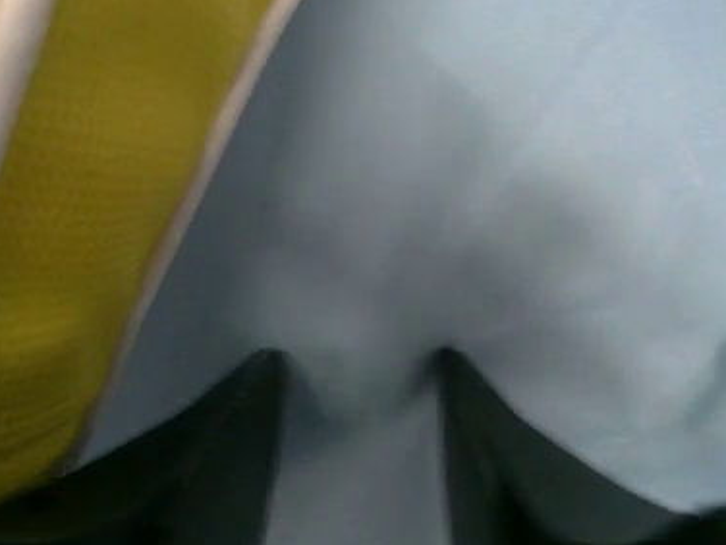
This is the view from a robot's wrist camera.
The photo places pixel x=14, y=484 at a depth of 8.9 cm.
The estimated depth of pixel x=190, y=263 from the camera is 14.6 cm.
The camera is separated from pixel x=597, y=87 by 13.1 cm.
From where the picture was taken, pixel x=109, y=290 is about 9.2 cm away.
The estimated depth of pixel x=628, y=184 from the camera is 13.4 cm.
